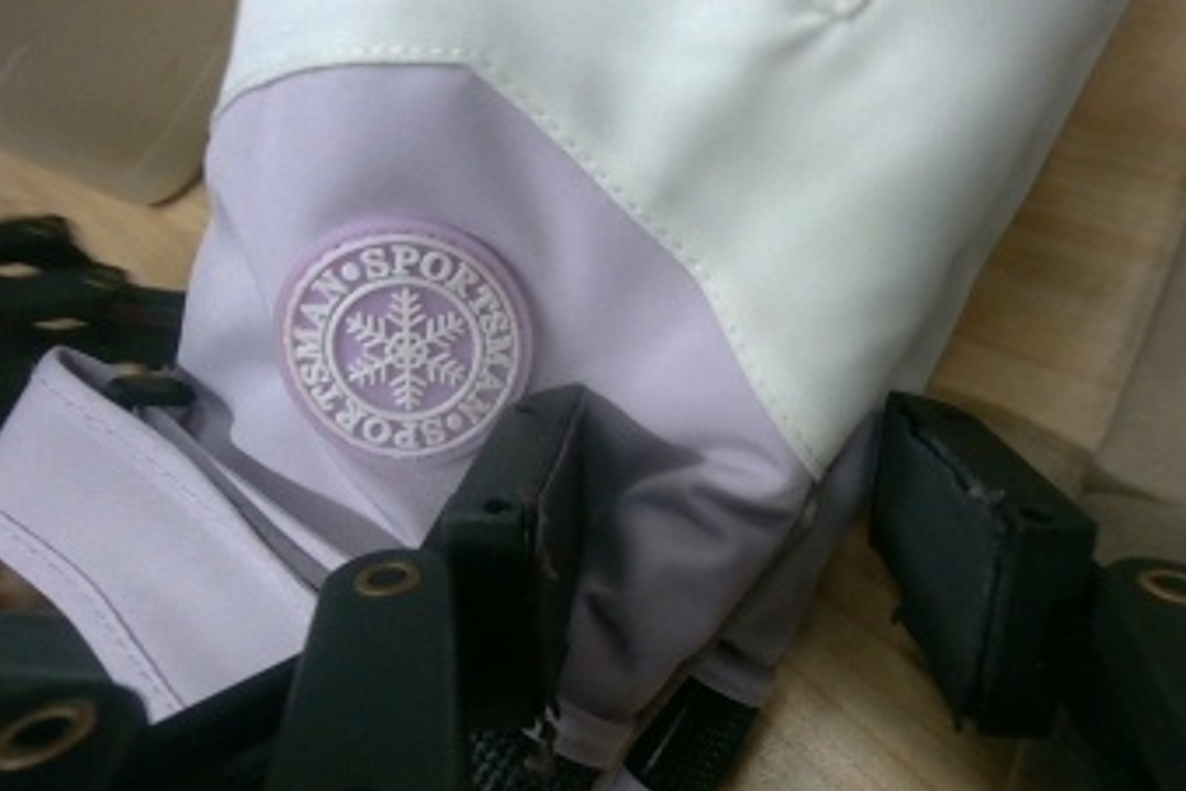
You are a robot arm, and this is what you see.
**Can I get the width of the snowflake badge? Use a full sentence.**
The real width of the snowflake badge is roughly 2.9 cm.

**Quick one: depth of the glove? Tell me briefly.**
From the lens, the glove is about 8.9 cm away.

**Based on this photo, what's the distance between the glove seen at <659, 201> and the snowflake badge seen at <404, 306>? Use a full sentence.**
The distance separating the glove seen at <659, 201> and the snowflake badge seen at <404, 306> is roughly 3.2 cm.

